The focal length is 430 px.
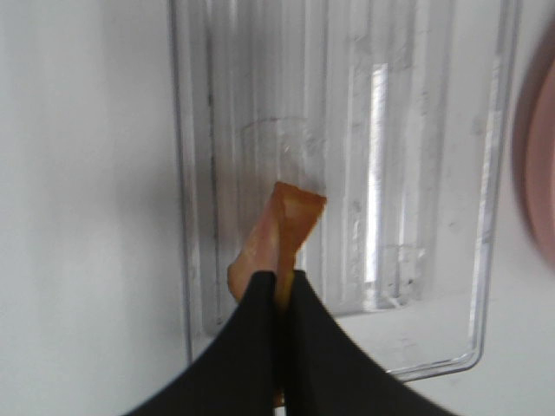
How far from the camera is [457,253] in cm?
24.6

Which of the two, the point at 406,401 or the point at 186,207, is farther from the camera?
the point at 186,207

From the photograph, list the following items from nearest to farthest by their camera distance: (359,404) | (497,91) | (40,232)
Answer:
(359,404) → (40,232) → (497,91)

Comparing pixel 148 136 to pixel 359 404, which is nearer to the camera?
pixel 359 404

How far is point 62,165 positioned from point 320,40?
0.420 ft

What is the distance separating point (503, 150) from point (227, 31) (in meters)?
0.162

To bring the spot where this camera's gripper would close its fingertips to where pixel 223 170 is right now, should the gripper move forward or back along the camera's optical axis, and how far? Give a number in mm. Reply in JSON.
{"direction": "forward", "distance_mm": 82}

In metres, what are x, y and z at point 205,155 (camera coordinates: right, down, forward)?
(-0.033, -0.016, 0.199)

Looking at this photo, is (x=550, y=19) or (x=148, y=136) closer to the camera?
(x=148, y=136)

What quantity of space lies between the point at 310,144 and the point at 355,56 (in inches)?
1.85

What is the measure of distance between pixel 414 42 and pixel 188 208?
0.136 metres

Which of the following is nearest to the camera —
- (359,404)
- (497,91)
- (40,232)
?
(359,404)

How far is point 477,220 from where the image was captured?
0.801 ft

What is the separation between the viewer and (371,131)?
0.711 feet

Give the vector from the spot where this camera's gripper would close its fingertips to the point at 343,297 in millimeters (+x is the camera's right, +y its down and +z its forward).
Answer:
(37, 27, 112)

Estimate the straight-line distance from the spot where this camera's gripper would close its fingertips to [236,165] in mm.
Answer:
96

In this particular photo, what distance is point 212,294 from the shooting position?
0.214 m

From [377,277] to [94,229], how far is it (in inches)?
5.78

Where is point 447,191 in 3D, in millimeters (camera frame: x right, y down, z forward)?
(94, 2, 235)

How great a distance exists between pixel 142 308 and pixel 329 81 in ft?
0.464

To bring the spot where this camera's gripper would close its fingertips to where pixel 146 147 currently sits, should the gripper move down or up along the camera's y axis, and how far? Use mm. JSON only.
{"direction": "up", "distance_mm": 50}

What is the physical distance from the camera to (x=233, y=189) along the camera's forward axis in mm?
206

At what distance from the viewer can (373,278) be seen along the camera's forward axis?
0.235 m

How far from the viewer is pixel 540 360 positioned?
10.93 inches

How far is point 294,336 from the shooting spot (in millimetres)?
86

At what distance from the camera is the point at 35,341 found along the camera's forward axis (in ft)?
0.646

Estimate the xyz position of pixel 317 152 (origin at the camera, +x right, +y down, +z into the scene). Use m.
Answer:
(0.021, -0.018, 0.212)
